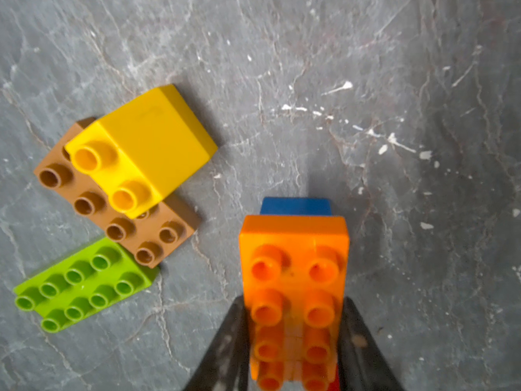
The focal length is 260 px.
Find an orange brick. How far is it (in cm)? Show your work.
Location: (293, 250)
Edges: (244, 303), (342, 303)
Span in the image = 342 − 244 = 98 px
Real span ≈ 3.1 cm
Distance = focal length × real span / span in the image = 260 × 3.1 / 98 = 8.2 cm
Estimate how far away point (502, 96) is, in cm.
11.1
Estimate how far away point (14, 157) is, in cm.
11.7
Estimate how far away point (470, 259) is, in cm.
13.9
